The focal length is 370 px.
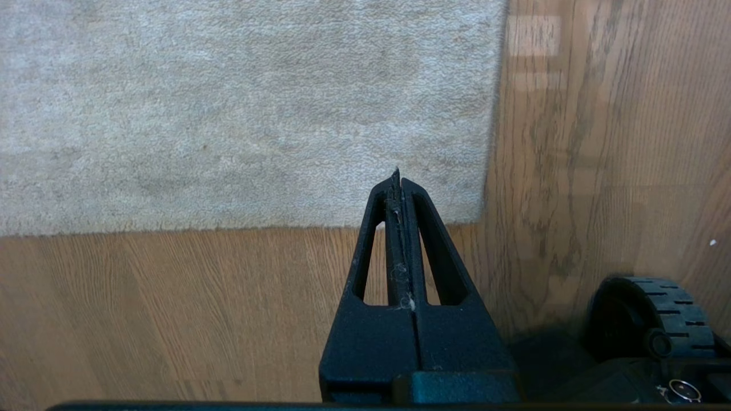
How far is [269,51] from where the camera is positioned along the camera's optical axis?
1.319ft

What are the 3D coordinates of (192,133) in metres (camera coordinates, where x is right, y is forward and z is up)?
(-0.210, 0.442, 0.096)

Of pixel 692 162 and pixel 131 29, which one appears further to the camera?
pixel 692 162

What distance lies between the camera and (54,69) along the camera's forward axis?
42.1 cm

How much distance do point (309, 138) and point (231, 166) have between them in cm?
10.7

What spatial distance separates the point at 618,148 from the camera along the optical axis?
44.3cm

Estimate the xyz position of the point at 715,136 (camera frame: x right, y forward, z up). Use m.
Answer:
(0.416, 0.433, 0.092)

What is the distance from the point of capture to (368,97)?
16.45 inches

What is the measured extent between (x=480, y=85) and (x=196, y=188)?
14.46 inches

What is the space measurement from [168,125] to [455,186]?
1.165 feet

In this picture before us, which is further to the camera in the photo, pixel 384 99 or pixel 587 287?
pixel 587 287

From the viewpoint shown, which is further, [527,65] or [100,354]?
[100,354]

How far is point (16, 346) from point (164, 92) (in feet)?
1.784

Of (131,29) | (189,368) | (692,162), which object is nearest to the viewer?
(131,29)

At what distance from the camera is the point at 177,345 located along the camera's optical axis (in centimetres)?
59.5

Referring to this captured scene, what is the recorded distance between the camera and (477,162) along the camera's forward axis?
44.2 cm

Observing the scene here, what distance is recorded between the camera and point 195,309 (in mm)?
564

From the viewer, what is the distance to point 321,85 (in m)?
0.415

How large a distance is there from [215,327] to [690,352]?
0.615 metres

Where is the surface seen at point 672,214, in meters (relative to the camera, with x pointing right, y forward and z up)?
(0.400, 0.476, -0.002)

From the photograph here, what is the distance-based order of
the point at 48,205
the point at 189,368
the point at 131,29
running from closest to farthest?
the point at 131,29 < the point at 48,205 < the point at 189,368

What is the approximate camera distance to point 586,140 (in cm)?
44.1

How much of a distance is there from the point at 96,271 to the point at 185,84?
33.2 cm
